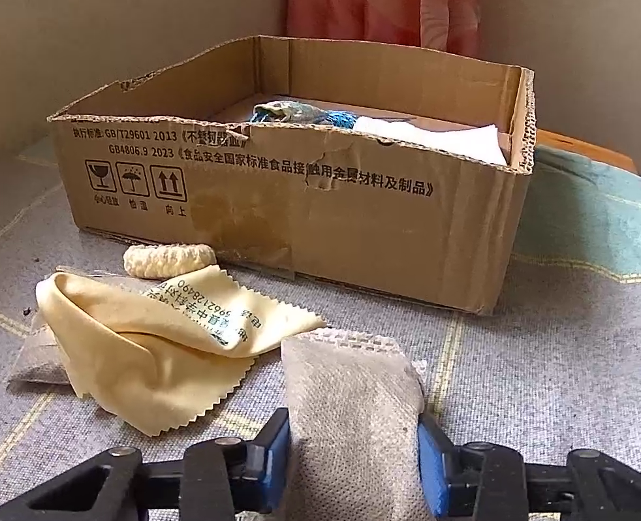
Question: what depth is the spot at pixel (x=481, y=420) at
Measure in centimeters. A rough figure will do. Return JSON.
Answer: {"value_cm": 18}

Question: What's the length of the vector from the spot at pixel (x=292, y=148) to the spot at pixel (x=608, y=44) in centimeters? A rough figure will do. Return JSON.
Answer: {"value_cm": 114}

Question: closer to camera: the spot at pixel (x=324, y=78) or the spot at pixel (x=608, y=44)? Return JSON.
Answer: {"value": "spot at pixel (x=324, y=78)"}

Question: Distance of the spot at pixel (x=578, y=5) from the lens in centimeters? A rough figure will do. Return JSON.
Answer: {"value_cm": 93}

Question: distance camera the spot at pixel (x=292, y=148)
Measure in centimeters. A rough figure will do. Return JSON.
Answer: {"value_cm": 20}

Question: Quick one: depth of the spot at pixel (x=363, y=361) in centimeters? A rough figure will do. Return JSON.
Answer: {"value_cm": 15}

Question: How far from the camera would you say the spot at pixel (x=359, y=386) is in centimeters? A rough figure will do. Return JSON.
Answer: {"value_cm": 14}

